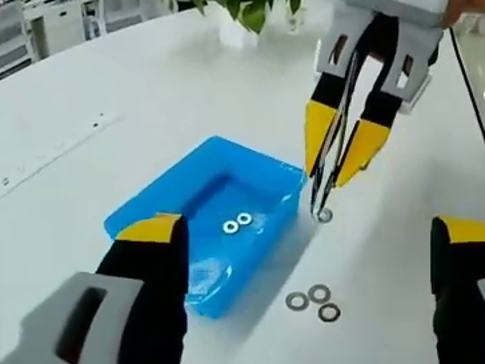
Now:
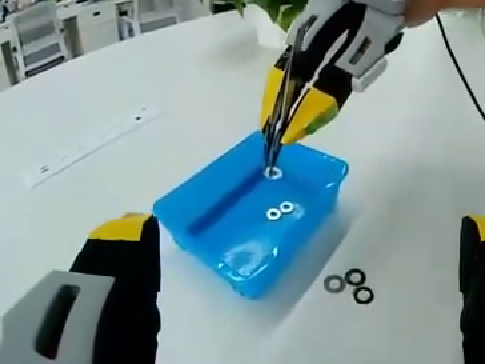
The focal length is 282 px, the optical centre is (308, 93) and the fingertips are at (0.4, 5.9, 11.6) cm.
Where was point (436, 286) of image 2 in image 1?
[405, 298]
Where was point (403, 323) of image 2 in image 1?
[372, 340]
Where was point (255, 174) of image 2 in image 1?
[211, 183]
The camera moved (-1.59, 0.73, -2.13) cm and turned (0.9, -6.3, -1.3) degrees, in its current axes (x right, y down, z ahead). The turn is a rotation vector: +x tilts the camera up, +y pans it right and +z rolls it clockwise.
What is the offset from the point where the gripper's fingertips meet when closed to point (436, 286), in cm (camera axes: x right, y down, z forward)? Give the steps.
Match in image 1: (405, 298)
Lens distortion: too large to triangulate
Depth ≈ 19.7 cm
Right of the camera ≈ 11.9 cm
Down from the camera ≈ 17.9 cm
From the fingertips = (right, down, depth) − fingertips = (11.9, 17.9, 19.7) − (0.4, 5.9, 11.6) = (11.5, 12.0, 8.1) cm
Is that point where the fingertips would close? no
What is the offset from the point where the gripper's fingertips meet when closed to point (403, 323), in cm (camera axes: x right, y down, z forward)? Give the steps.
Match in image 1: (372, 340)
Lens distortion: too large to triangulate
Depth ≈ 16.7 cm
Right of the camera ≈ 7.9 cm
Down from the camera ≈ 19.2 cm
From the fingertips = (right, down, depth) − fingertips = (7.9, 19.2, 16.7) − (0.4, 5.9, 11.6) = (7.5, 13.3, 5.1) cm
Is that point where the fingertips would close? no
